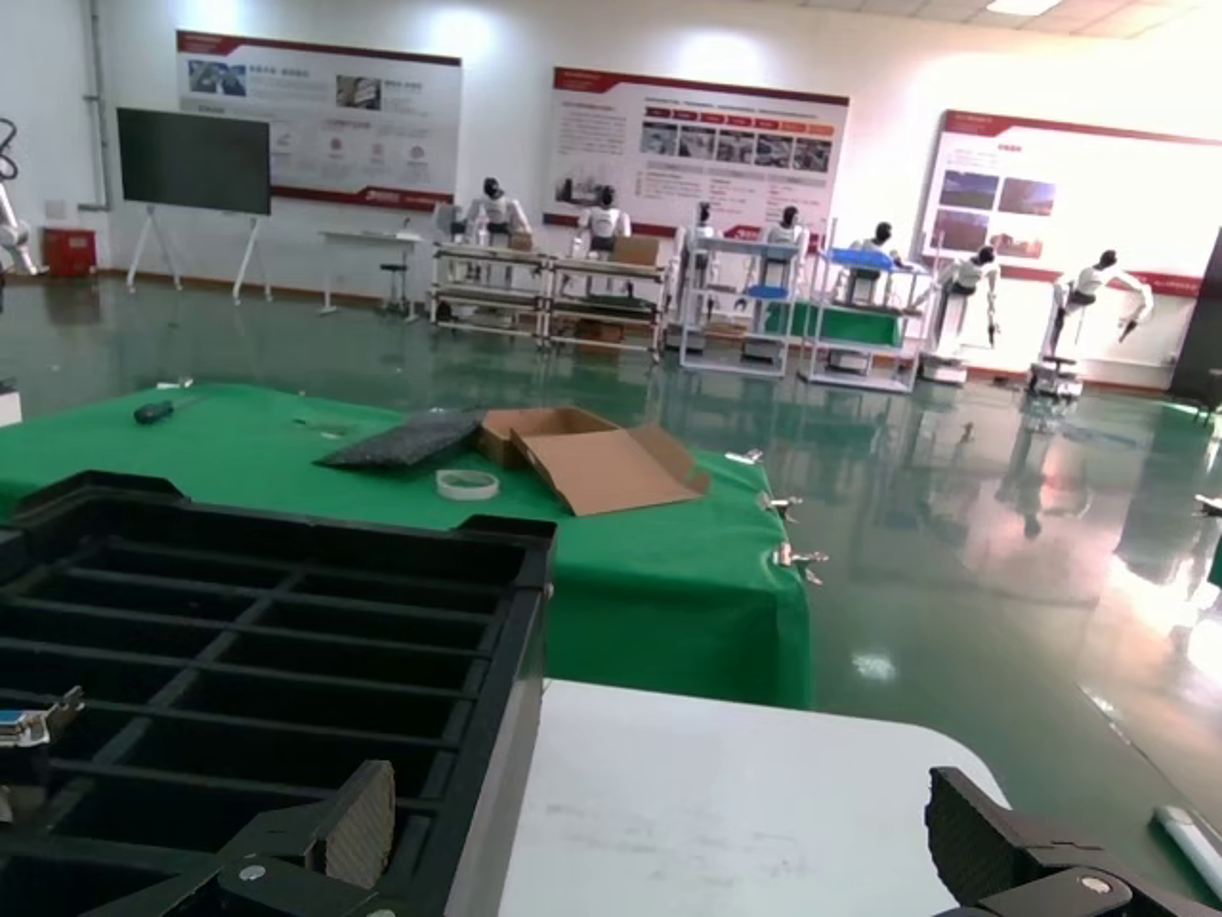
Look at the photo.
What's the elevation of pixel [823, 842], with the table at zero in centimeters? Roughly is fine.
Its height is 0 cm.
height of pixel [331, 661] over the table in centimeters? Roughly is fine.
Its height is 12 cm.
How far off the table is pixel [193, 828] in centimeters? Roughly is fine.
Its height is 11 cm.
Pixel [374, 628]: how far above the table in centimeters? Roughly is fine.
It's 12 cm up.
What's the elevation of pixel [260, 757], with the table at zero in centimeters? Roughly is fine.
It's 11 cm up.
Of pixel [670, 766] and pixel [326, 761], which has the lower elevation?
Pixel [670, 766] is lower.
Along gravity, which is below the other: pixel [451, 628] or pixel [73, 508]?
It's pixel [451, 628].
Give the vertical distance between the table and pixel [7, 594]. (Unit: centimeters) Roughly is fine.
Its height is 13 cm.
